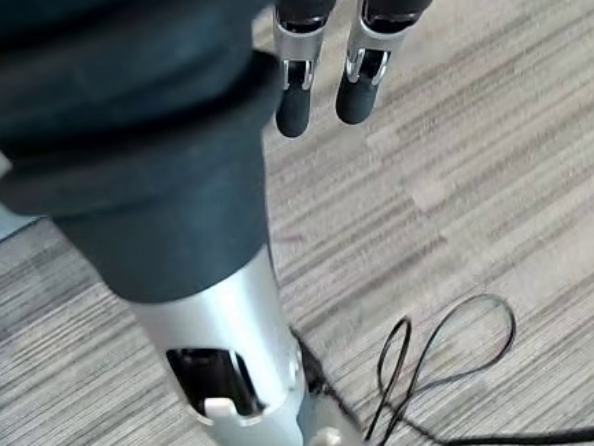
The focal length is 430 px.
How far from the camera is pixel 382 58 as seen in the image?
0.148m

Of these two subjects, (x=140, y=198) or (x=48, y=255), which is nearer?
(x=140, y=198)

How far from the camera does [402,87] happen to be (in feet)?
2.199

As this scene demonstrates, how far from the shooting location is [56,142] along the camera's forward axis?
0.061m

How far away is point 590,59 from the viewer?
0.709 metres

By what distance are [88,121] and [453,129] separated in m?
0.657

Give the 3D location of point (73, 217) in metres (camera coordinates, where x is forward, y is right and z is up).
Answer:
(0.066, -0.036, 0.001)

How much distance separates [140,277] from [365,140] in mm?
592

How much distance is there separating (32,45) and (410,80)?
0.680 meters

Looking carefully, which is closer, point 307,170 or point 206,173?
point 206,173

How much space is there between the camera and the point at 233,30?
56 mm

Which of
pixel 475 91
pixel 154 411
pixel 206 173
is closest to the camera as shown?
pixel 206 173

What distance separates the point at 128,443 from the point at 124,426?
0.021 meters

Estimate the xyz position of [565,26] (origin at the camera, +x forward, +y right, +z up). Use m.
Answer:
(0.724, 0.410, 0.302)

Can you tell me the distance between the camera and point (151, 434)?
1.616ft

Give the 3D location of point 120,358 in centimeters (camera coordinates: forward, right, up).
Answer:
(51.1, -21.9, -16.8)

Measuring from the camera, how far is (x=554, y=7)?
0.733 meters

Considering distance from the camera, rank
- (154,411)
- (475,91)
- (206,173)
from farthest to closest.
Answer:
1. (475,91)
2. (154,411)
3. (206,173)

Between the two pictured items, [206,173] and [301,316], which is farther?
[301,316]

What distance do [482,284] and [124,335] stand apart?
0.464 meters

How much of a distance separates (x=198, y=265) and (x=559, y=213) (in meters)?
0.664

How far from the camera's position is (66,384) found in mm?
498

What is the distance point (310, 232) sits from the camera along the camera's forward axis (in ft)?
1.926
